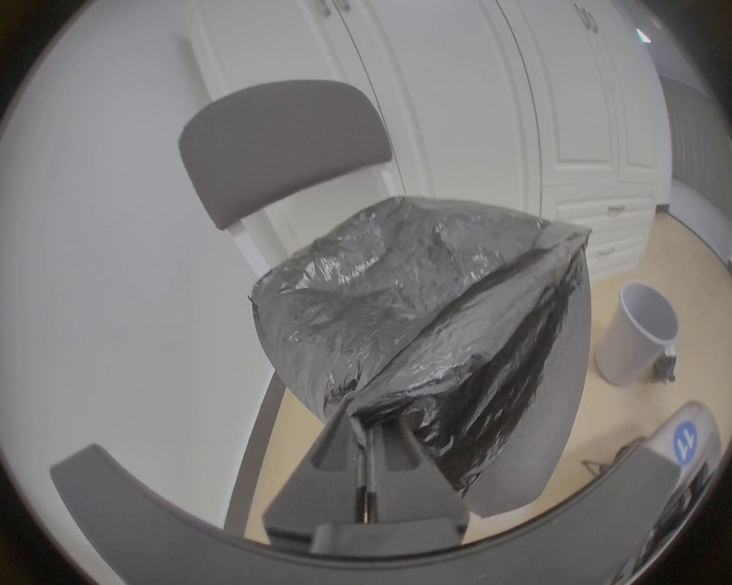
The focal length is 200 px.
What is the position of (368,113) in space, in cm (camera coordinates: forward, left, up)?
(32.5, -0.4, 37.7)

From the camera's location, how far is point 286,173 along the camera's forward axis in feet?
0.863

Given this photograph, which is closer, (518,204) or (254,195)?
(254,195)

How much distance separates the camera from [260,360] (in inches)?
25.79

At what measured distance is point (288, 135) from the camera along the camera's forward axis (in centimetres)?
24.8

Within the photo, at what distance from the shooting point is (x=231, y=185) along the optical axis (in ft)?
0.721

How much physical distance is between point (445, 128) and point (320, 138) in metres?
0.305

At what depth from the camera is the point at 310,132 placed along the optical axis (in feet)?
0.876

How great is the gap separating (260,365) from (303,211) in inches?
21.82

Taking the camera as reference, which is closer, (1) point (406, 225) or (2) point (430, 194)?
(1) point (406, 225)

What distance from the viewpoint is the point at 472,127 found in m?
0.349

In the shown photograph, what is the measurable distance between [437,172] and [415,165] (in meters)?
0.060

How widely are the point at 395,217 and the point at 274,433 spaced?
0.788 metres

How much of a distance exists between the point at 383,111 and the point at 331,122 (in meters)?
0.166

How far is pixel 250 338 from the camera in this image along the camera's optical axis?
0.635 m

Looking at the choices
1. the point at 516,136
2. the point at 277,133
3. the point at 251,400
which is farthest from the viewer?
the point at 251,400

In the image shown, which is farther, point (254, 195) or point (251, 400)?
point (251, 400)

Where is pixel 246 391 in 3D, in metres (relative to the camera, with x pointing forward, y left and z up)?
(0.549, 0.395, -0.323)

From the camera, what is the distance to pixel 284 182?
265mm

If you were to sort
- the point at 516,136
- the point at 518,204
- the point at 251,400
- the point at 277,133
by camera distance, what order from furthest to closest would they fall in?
the point at 251,400
the point at 518,204
the point at 516,136
the point at 277,133

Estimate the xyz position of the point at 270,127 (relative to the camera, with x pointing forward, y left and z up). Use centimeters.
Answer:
(22.8, 14.5, 25.3)

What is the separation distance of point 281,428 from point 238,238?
0.675m

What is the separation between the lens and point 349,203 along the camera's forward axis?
494 millimetres
